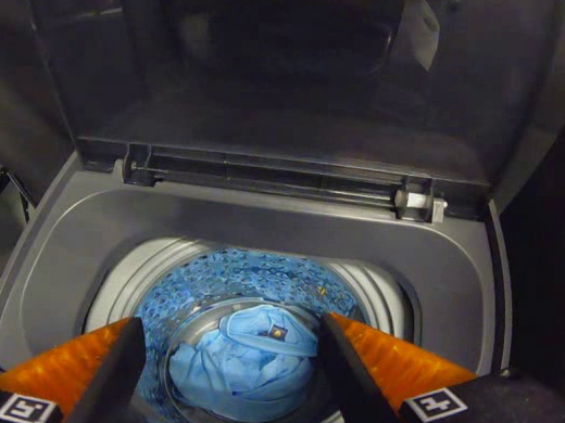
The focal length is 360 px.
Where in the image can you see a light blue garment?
(240, 376)

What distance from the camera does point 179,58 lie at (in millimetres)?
205

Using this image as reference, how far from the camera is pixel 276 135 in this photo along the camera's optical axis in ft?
0.830

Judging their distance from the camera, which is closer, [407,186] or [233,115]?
[233,115]

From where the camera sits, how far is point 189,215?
11.14 inches

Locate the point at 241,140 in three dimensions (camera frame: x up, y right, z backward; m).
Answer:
(0.061, -0.030, -0.259)

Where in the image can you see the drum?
(235, 279)

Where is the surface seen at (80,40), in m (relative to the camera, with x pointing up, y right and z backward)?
(0.137, -0.137, -0.191)

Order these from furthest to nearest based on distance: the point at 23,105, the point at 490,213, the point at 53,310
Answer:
the point at 23,105 → the point at 490,213 → the point at 53,310

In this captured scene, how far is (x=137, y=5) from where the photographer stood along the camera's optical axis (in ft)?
0.568

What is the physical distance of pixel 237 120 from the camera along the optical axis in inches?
9.66

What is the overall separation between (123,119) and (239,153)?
0.097m

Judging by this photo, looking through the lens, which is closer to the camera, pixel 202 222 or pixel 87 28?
pixel 87 28

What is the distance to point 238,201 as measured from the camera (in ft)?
0.882

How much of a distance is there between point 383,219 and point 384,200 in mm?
18

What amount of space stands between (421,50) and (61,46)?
0.248 meters

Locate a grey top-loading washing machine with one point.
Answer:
(50, 268)

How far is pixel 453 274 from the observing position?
250 mm

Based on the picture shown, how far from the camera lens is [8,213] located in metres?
0.841

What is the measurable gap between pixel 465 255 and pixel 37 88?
83.9 centimetres
